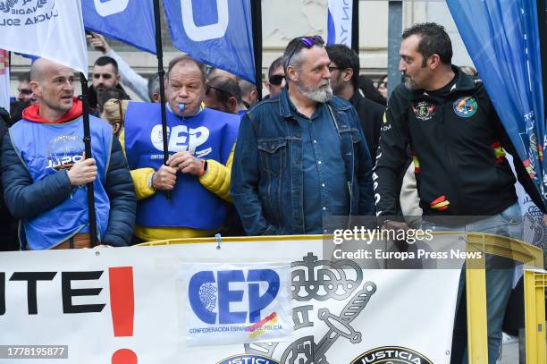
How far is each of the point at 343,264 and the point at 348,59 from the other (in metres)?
3.20

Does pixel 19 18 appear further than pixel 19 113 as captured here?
No

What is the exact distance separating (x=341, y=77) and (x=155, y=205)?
2.36 m

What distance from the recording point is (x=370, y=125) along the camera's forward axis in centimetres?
1169

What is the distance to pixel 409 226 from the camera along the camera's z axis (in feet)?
30.1

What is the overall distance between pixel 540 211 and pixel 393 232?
3.30 ft

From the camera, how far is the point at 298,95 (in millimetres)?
9857

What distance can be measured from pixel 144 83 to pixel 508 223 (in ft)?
26.6

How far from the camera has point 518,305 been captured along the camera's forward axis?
9.10 m

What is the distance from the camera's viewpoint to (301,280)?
8.94m

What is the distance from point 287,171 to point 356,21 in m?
4.31

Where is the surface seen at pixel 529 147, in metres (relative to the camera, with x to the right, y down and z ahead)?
(1.36, -0.19, 8.79)

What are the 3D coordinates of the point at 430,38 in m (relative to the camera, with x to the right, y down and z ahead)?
(0.91, -0.83, 9.62)

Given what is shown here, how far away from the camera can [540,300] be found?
346 inches

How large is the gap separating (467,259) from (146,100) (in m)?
8.19

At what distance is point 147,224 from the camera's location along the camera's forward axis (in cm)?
1009

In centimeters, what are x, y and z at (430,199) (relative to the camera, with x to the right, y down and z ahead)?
(90, 10, 949)

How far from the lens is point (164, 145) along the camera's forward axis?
9933 millimetres

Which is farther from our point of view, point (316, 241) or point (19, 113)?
point (19, 113)

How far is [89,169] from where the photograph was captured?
30.2 ft

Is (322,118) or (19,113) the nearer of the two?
(322,118)
